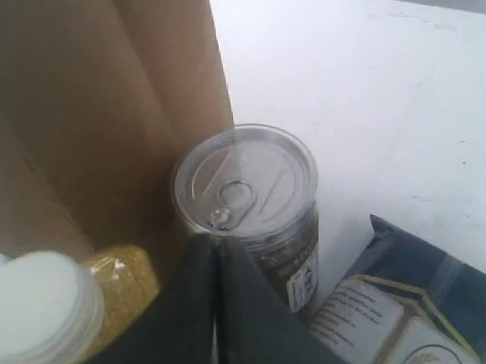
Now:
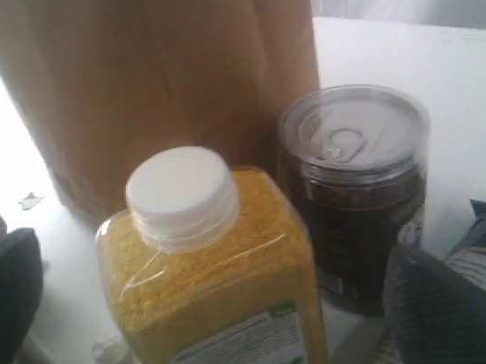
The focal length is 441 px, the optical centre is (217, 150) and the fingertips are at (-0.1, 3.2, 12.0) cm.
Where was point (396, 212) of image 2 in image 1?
[284, 268]
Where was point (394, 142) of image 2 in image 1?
[283, 200]
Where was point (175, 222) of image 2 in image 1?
[20, 361]
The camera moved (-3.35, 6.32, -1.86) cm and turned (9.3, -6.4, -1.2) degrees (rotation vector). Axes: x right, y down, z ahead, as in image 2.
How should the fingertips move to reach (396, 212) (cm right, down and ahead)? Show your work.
In image 1: (284, 268)
Lens distortion: small
With the camera's turn undone = (284, 268) rotated by (-9.3, 6.4, 1.2) degrees = (338, 355)
Shift in y = 355 - 212 = 143 px
Pixels from centre = 355 - 150 = 205 px
Depth = (focal length · move down - pixels from centre · move ahead) / shift = (441 · 6.32 - 205 · (-1.86)) / 143 = (2787.12 - (-381.3)) / 143 = 3168.42 / 143 = 22.2 cm
Right of the camera = (x - centre x) · depth / focal length = (396 - 217) · 22.2 / 441 = 9.0 cm
Down from the camera = (y - centre y) · depth / focal length = (212 - 150) · 22.2 / 441 = 3.1 cm
Offset = (right, down, depth) - fingertips = (9.0, 3.1, 22.2) - (-0.1, 3.2, 12.0) = (9.1, -0.1, 10.2) cm
Between the fingers? no
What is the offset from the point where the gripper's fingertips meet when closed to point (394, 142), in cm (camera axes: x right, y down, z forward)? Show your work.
In image 1: (283, 200)
Lens distortion: small
With the camera's turn undone = (283, 200) rotated by (-9.3, 6.4, 1.2) degrees = (336, 279)
Shift in y = 279 - 142 = 137 px
Pixels from centre = 279 - 150 = 129 px
Depth = (focal length · move down - pixels from centre · move ahead) / shift = (441 · 6.32 - 129 · (-1.86)) / 137 = (2787.12 - (-239.94)) / 137 = 3027.06 / 137 = 22.1 cm
Right of the camera = (x - centre x) · depth / focal length = (394 - 217) · 22.1 / 441 = 8.9 cm
Down from the camera = (y - centre y) · depth / focal length = (142 - 150) · 22.1 / 441 = -0.4 cm
Offset = (right, down, depth) - fingertips = (8.9, -0.4, 22.1) - (-0.1, 3.2, 12.0) = (9.0, -3.6, 10.1) cm
Between the fingers? no
